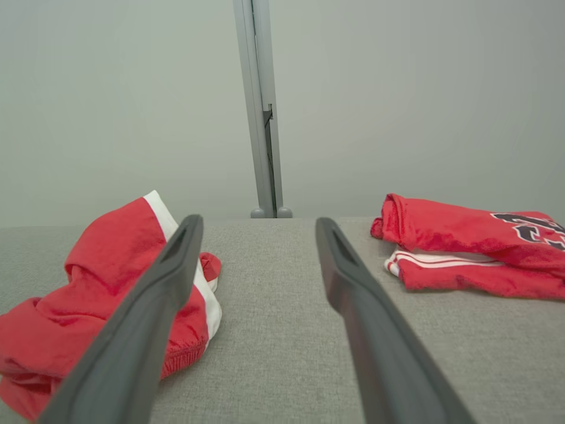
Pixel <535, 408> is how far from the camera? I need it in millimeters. 186 mm
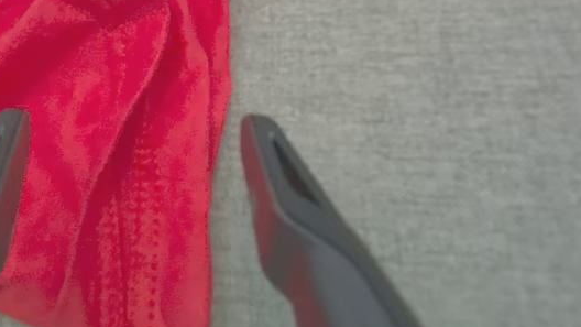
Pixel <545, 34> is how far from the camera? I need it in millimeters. 143 mm
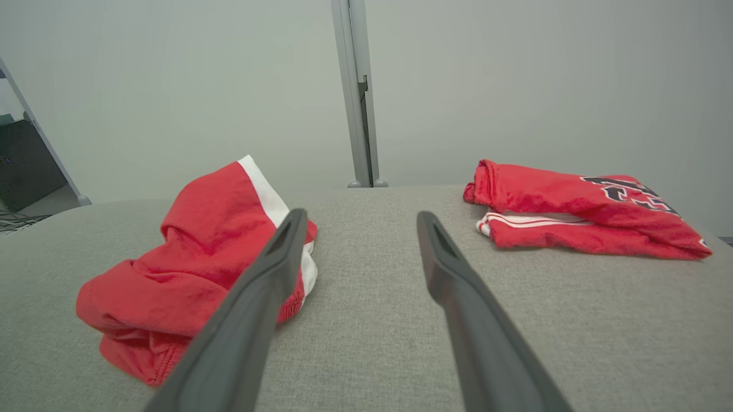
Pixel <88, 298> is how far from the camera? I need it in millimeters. 173 mm
